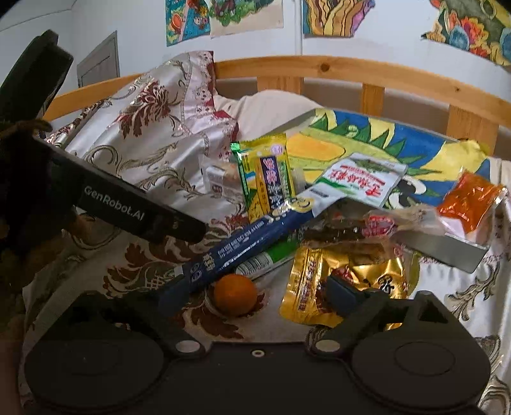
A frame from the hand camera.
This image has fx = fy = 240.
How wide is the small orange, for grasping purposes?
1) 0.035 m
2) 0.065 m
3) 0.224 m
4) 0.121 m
1) 0.035 m
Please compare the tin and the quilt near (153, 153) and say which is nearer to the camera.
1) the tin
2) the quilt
1) the tin
